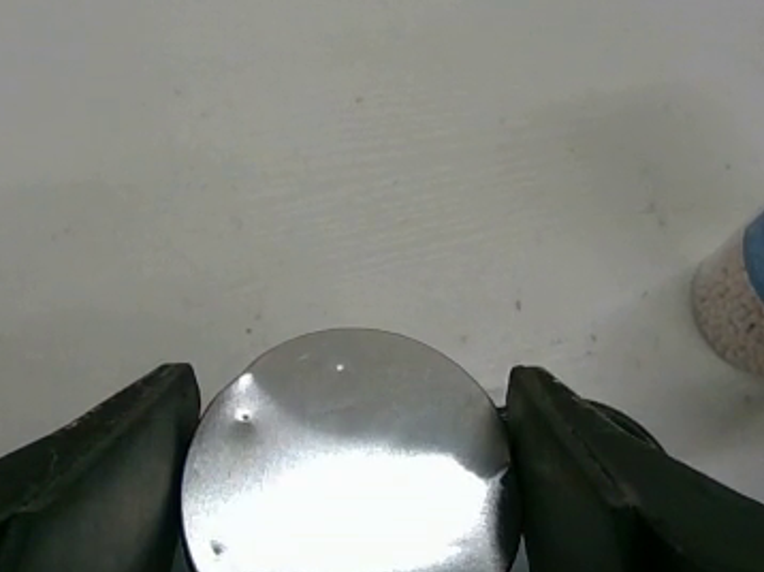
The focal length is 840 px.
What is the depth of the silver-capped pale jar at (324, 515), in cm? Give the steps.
Actual span: about 5.4 cm
Edges: (184, 533), (512, 492)
Apparent span = sqrt((512 - 184)^2 + (533 - 492)^2) = 331 px
Distance = focal length * actual span / apparent span = 840 * 5.4 / 331 = 13.7 cm
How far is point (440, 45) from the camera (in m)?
0.37
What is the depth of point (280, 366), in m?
0.15
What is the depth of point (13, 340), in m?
0.29
